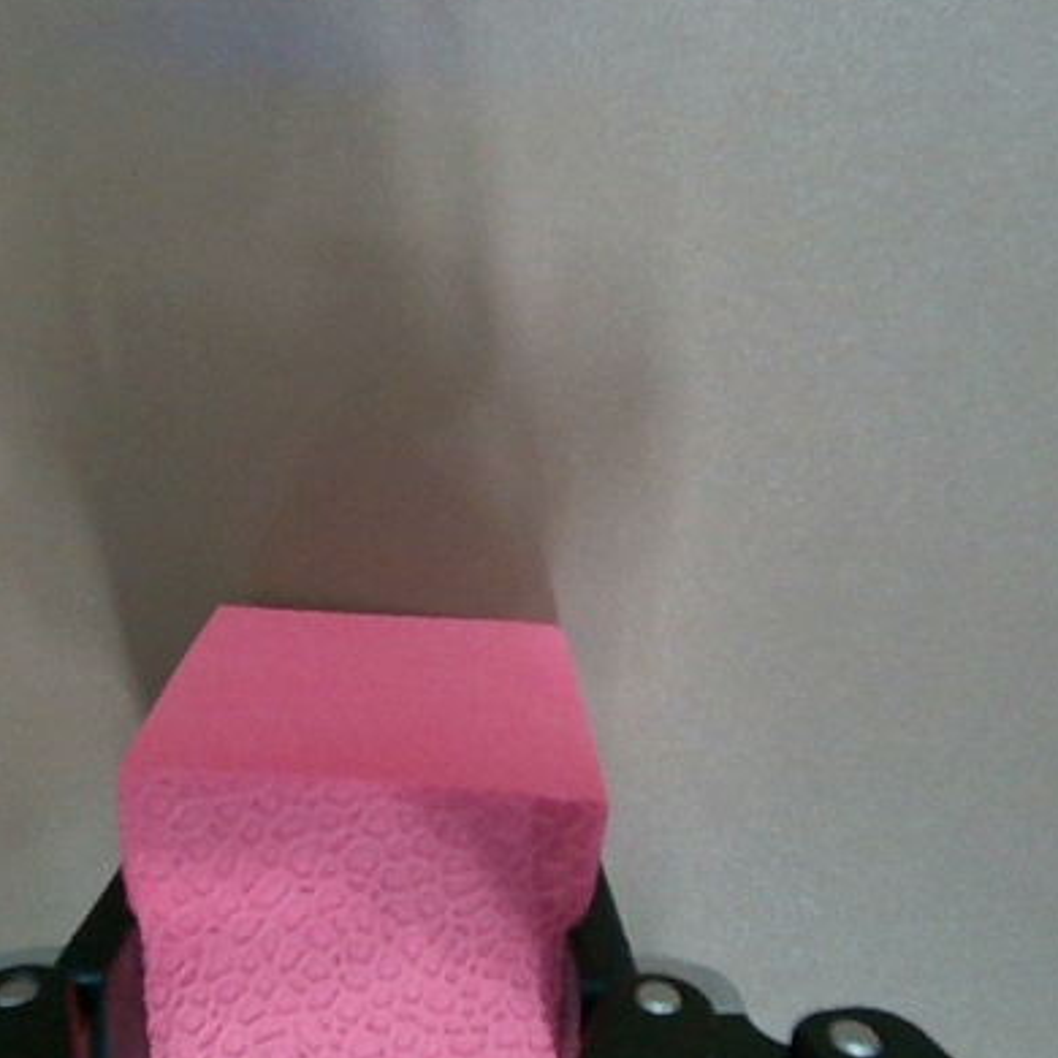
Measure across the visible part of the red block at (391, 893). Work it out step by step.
Real size ≈ 5.7 cm
Opposite edges: (126, 888), (593, 897)
Size in pixels = √((593 - 126)² + (897 - 888)²) = 467 px
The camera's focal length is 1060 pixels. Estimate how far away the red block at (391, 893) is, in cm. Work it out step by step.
Distance = focal length × real size / size in pixels = 1060 × 5.7 / 467 = 12.9 cm
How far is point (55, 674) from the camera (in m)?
0.194
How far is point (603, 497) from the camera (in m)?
0.169
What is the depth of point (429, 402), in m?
0.168
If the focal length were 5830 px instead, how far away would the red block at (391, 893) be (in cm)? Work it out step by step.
Distance = focal length × real size / size in pixels = 5830 × 5.7 / 467 = 71.2 cm
